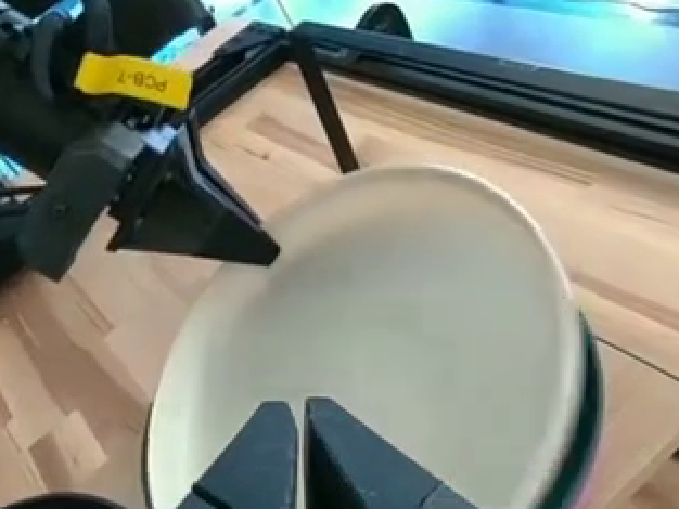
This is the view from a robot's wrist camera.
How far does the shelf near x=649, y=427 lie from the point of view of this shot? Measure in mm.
291

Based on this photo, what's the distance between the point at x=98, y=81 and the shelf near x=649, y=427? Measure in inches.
10.1

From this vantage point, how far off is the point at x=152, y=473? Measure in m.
0.301

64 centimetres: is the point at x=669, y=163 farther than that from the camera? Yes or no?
no

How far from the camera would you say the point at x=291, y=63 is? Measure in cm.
74.1

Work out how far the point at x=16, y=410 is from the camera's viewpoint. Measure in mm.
488

